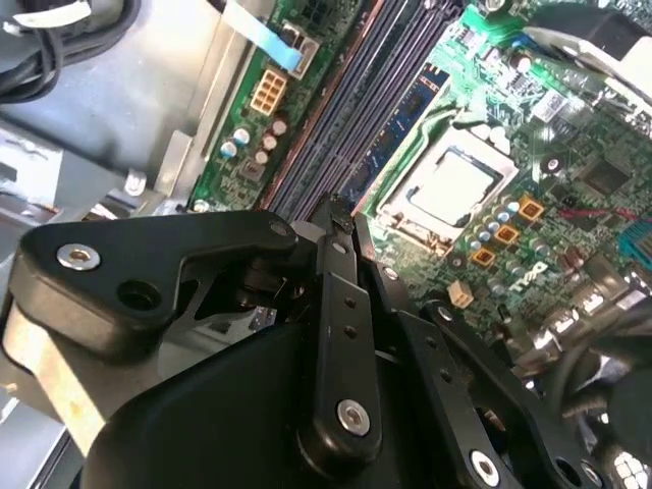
(1) Give me the depth of the point at (110, 370). In cm, please. Just the number.
Solution: 7
(2) Which of the point at (339, 347) and the point at (103, 136) is the camera farther from?
Solution: point at (103, 136)
(3) What's the distance between the point at (103, 136) and the point at (582, 362) in cm? Just the number.
Solution: 29
